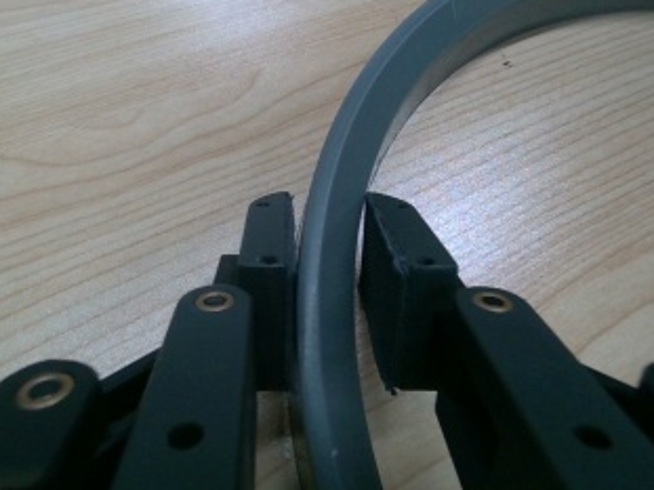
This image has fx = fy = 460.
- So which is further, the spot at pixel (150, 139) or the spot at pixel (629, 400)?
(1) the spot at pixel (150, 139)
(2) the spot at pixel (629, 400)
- 1
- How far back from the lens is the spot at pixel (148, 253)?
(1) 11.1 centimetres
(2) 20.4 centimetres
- 1
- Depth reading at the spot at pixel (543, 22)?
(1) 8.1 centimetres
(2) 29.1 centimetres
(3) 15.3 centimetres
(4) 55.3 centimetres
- 3
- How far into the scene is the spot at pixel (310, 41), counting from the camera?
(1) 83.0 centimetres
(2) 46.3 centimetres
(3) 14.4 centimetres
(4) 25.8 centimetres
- 3
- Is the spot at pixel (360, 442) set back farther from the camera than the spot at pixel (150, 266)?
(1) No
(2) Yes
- 1
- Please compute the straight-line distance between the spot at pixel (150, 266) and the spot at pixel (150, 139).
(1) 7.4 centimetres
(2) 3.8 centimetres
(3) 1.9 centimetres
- 2
